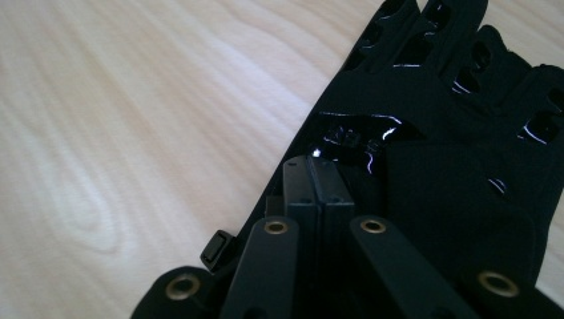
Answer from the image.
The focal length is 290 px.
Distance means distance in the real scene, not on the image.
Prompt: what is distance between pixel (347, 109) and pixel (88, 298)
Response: approx. 12.0 centimeters

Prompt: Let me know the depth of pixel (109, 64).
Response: approx. 14.2 centimeters

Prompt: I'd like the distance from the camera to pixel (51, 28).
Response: approx. 15.0 centimeters

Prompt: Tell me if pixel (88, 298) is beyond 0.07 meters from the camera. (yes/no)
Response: yes

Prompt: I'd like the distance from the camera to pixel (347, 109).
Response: approx. 11.6 centimeters

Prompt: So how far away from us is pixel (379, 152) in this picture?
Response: approx. 10.9 centimeters

